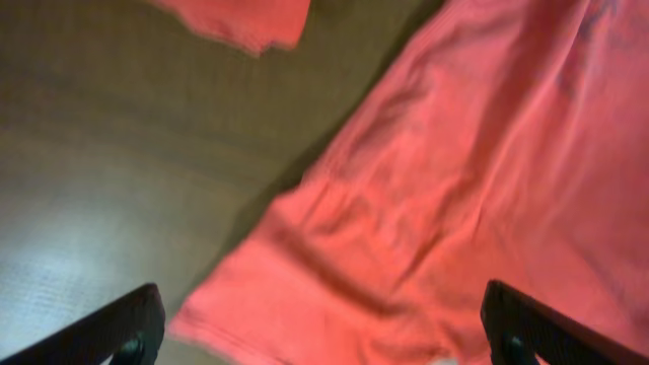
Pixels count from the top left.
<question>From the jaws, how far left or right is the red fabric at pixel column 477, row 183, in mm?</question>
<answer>right 123 mm</answer>
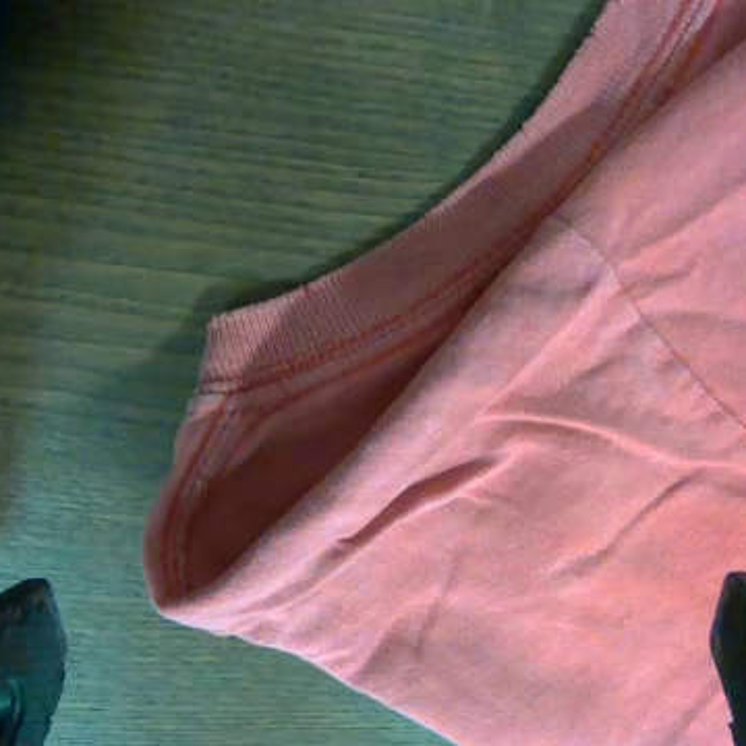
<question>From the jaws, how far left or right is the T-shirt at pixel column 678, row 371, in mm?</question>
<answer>right 71 mm</answer>
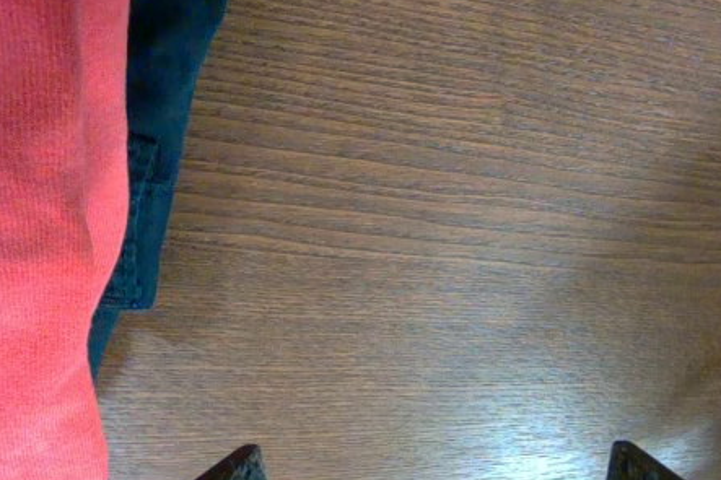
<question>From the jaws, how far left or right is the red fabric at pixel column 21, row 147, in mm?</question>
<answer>left 71 mm</answer>
